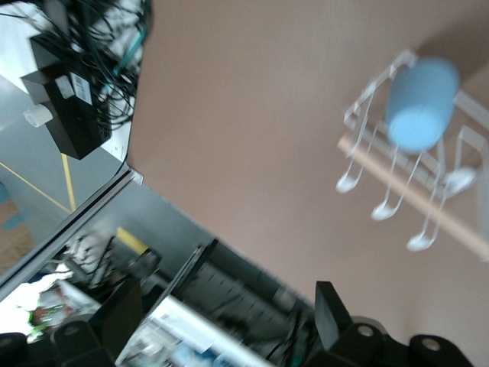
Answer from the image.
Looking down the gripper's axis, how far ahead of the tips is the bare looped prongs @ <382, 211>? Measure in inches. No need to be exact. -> About 10 in.
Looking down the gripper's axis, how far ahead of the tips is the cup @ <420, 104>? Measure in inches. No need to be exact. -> About 6 in.
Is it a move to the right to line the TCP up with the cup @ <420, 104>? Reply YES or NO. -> YES.
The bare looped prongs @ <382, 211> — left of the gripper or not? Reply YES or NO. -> NO.
